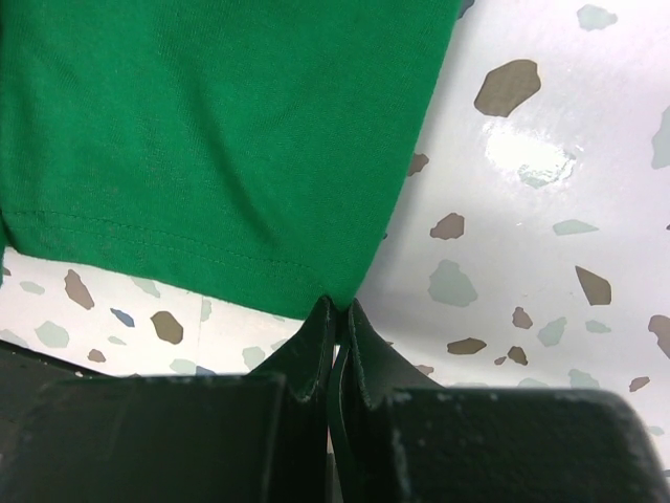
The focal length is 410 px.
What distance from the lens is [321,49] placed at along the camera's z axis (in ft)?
0.34

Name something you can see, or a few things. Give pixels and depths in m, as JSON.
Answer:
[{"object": "hem", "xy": [194, 268], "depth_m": 0.149}]

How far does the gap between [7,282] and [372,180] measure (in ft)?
0.56

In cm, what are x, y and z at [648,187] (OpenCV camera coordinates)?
(8.3, -1.9, 11.0)

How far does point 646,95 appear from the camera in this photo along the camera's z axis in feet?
0.32

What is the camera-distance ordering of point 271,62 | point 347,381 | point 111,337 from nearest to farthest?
point 347,381
point 271,62
point 111,337

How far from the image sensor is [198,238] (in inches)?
5.60

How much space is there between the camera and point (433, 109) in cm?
10.9

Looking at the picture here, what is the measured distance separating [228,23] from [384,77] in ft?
0.14

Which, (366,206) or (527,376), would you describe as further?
(527,376)

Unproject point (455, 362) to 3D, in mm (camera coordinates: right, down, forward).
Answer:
(43, 40, 158)

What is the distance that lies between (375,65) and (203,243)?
0.268 ft

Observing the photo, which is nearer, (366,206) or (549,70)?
(549,70)

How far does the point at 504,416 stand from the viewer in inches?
1.24

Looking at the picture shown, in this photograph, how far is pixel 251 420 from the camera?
3.2 cm

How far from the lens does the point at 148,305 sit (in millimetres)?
171

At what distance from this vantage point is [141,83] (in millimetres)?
116

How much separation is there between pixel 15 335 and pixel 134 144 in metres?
0.14
